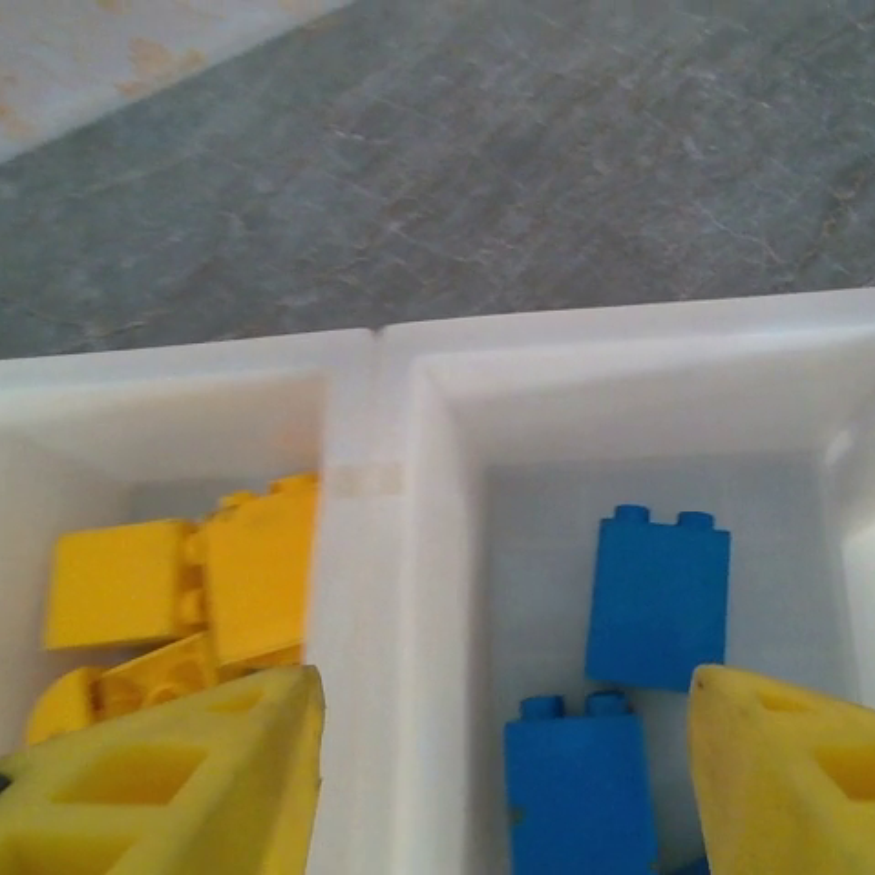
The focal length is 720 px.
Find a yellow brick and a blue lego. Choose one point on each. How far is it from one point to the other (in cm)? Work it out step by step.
Yellow brick: at (125, 589), depth ≈ 19.3 cm
Blue lego: at (662, 574), depth ≈ 17.4 cm
Offset across the image ≈ 14.2 cm
Depth offset = 19.3 - 17.4 = 1.9 cm
Distance = sqrt(offset across the image^2 + depth offset^2) = sqrt(14.2^2 + 1.9^2) = 14.3 cm
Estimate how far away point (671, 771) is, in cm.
18.5
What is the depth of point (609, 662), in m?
0.168
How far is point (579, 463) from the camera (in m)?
0.214
